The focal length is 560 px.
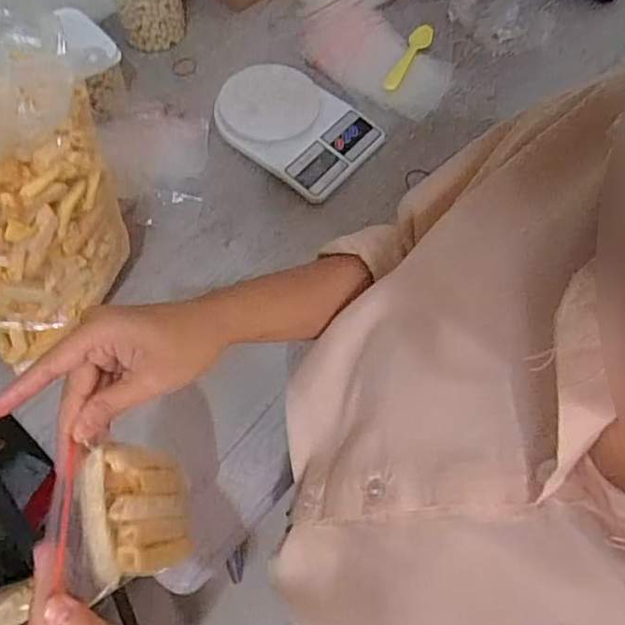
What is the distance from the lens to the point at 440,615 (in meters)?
0.253

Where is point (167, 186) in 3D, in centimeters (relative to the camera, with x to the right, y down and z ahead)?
(-18.4, -16.0, 69.6)

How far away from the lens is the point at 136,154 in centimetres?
69.2

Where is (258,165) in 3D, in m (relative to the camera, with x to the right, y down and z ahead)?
(-0.071, -0.191, 0.721)

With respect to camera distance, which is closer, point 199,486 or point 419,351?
point 419,351

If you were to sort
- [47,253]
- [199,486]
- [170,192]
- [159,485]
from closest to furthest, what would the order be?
1. [159,485]
2. [47,253]
3. [199,486]
4. [170,192]

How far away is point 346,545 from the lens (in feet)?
1.038

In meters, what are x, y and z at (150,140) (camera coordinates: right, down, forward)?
(-0.210, -0.223, 0.710)

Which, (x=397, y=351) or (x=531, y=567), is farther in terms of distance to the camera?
(x=397, y=351)

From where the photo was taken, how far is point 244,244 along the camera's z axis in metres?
0.679

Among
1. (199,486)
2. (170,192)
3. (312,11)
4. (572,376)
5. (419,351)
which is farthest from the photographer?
(312,11)

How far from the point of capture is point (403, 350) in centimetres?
29.9

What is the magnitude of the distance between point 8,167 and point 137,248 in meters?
0.243

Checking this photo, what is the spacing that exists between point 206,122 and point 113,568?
58.6cm

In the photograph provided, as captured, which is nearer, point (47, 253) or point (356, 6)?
point (47, 253)

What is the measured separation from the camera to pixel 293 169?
0.712 m

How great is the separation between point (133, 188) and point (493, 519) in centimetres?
57.9

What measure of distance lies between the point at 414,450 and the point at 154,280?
45.0 centimetres

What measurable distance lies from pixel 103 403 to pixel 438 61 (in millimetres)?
745

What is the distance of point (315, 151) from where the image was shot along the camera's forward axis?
72.1cm

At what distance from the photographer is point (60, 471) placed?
293mm

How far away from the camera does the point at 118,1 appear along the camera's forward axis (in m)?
0.758

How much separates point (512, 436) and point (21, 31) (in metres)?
0.469
